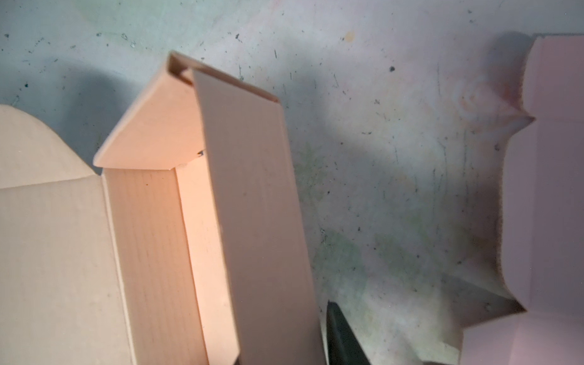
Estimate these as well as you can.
<question>What's the camera's distance to the spot at pixel [130, 359]?
[A] 4.4 cm [B] 18.8 cm [C] 7.2 cm [D] 11.6 cm</question>
<answer>D</answer>
<question>How far from the camera would you say the spot at pixel [167, 48] is?
[A] 9.3 cm [B] 15.6 cm [C] 3.3 cm [D] 5.6 cm</question>
<answer>B</answer>
<question>Kindly provide the distance between the spot at pixel [451, 142] and the spot at pixel [115, 159].
[A] 12.4 cm [B] 27.8 cm [C] 18.5 cm</question>
<answer>C</answer>
<question>how much behind the spot at pixel [451, 142] is the spot at pixel [98, 89]
[A] 1.8 cm [B] 0.9 cm [C] 3.7 cm</question>
<answer>C</answer>
<question>How far away does the spot at pixel [148, 44] sit from the point where this was shot?
[A] 3.5 cm [B] 7.5 cm [C] 15.8 cm [D] 1.7 cm</question>
<answer>C</answer>
<question>How far away from the viewer does the spot at pixel [326, 260] sit?
[A] 21.9 cm [B] 13.4 cm</question>
<answer>B</answer>
<question>The spot at pixel [115, 159] is how far from the camera?
[A] 20.0 cm [B] 11.1 cm</question>
<answer>B</answer>
<question>The spot at pixel [167, 48] from the spot at pixel [130, 359], distance?
[A] 18.4 cm [B] 8.5 cm [C] 1.8 cm [D] 3.9 cm</question>
<answer>A</answer>
